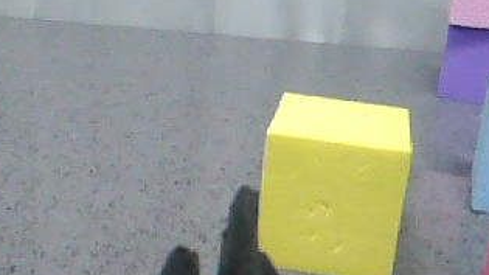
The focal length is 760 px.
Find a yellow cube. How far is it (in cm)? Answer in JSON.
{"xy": [337, 159], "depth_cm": 31.5}
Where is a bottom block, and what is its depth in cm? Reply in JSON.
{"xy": [478, 53], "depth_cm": 58.5}
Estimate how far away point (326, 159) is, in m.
0.315
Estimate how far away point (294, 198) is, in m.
0.324
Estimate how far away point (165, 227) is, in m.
0.364
